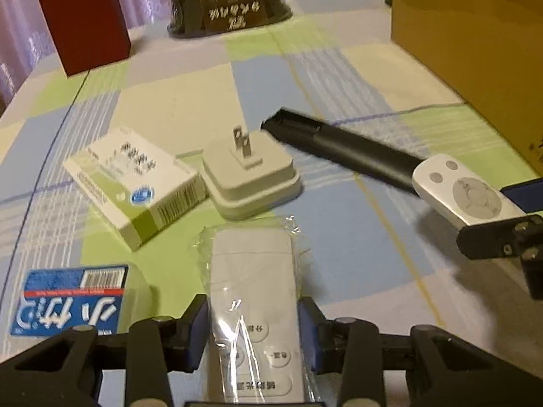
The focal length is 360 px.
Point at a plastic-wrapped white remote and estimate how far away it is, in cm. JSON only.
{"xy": [252, 295], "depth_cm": 15.2}
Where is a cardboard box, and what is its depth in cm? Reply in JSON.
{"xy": [503, 56], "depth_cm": 24.8}
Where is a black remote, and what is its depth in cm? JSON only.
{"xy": [342, 146], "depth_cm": 28.1}
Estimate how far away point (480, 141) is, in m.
0.286
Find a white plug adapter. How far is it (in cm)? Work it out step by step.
Position in the image: (252, 178)
Opposite edges: (207, 188), (287, 152)
Size in the image = sqrt((287 - 207)^2 + (188 - 152)^2) = 88 px
True size ≈ 6.3 cm
Depth = focal length * true size / size in the image = 360 * 6.3 / 88 = 25.8 cm
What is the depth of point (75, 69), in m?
0.485
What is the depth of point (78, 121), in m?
0.387
